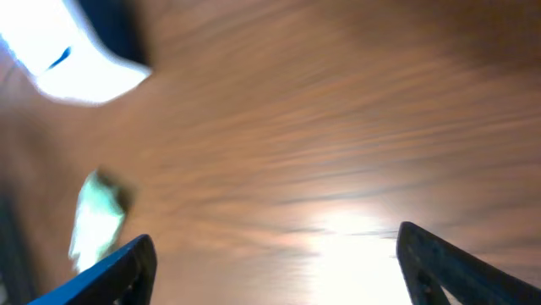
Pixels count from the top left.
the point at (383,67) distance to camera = 18.3cm
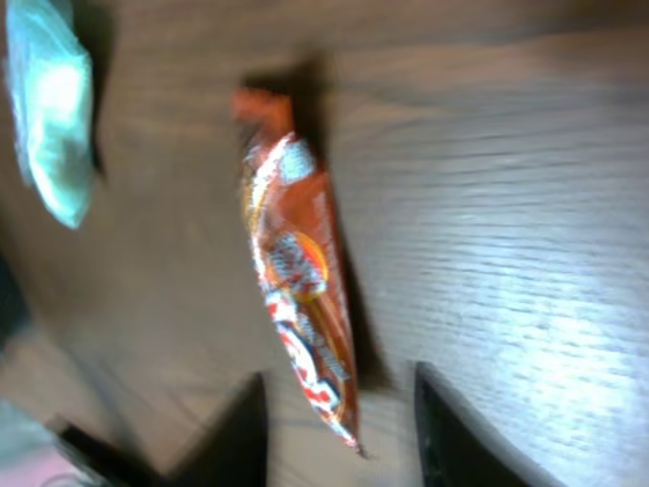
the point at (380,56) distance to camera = 15.7cm
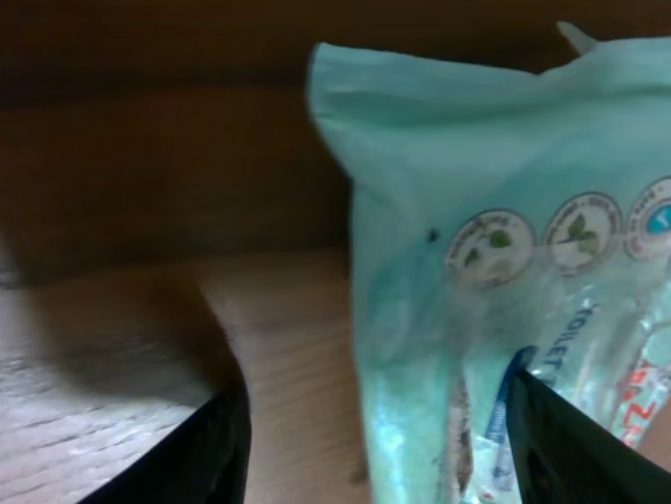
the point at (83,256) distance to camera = 7.2cm
